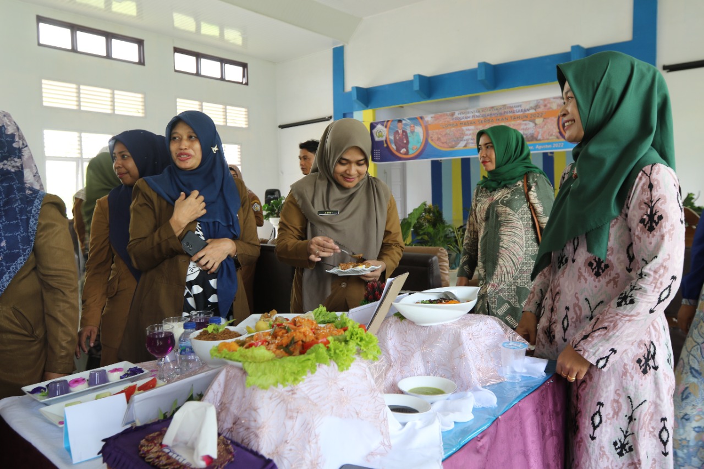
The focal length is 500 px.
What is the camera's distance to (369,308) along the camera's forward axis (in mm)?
1442

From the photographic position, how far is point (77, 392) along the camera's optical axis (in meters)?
1.31

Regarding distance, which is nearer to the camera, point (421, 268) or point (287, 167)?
point (421, 268)

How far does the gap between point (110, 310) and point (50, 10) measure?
692 centimetres

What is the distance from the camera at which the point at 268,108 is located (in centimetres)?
1016

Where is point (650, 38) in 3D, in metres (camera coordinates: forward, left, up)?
(5.14, -3.06, 2.01)

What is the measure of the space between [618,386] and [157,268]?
1628 mm

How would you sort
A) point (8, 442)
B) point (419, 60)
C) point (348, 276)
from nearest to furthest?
point (8, 442)
point (348, 276)
point (419, 60)

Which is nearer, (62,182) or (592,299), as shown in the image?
(592,299)

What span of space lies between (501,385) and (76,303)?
1.36 metres

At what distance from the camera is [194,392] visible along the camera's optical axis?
1103 mm

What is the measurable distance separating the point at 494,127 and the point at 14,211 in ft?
7.56

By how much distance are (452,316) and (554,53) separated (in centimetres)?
544

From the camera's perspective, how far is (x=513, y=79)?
6.12m

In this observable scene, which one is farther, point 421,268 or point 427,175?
point 427,175

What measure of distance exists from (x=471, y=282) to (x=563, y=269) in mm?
1397

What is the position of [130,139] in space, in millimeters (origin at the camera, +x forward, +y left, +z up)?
(2297, 1012, 433)

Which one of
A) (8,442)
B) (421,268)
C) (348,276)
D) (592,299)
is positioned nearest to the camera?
(8,442)

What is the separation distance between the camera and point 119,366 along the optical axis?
1.48 metres

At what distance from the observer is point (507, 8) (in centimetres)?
622

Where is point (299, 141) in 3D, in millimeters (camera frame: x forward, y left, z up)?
(9633, 1007, 1783)

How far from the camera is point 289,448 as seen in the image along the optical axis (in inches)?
33.8

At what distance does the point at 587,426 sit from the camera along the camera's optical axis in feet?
4.50
